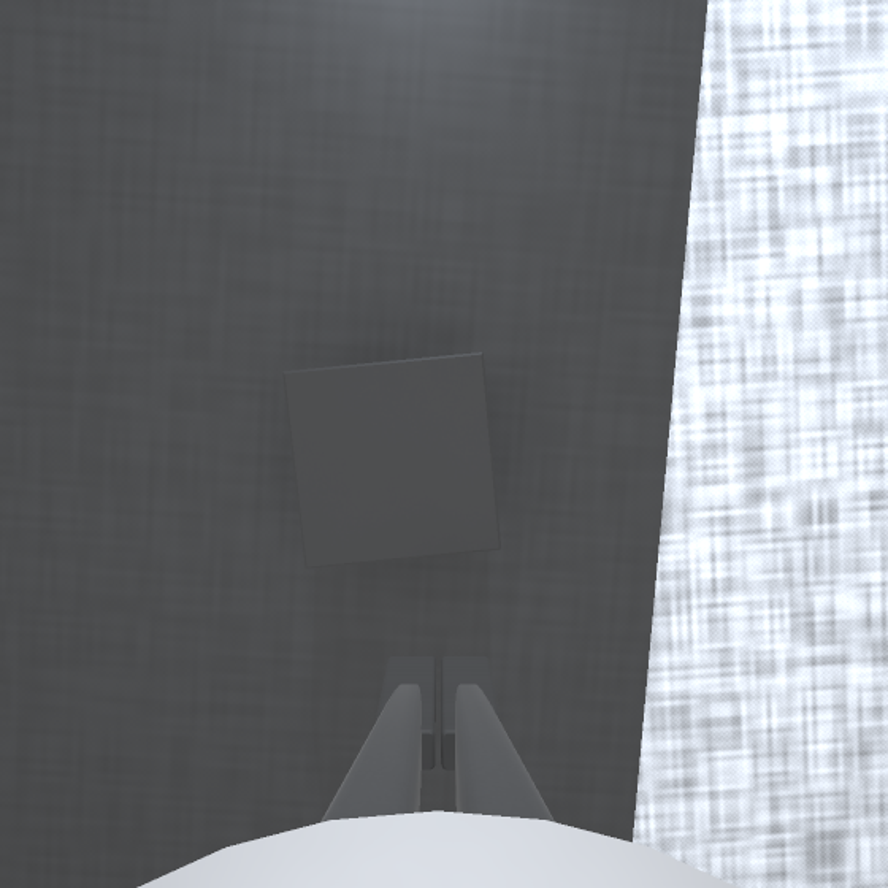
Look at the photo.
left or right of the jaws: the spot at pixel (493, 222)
right
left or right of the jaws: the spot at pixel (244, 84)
left
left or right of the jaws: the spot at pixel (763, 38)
right
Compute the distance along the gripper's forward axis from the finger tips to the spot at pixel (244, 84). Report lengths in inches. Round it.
3 in
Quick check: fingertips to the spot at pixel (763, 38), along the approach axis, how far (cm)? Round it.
8 cm
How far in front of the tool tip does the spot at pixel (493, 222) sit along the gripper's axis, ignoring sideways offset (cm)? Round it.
7 cm
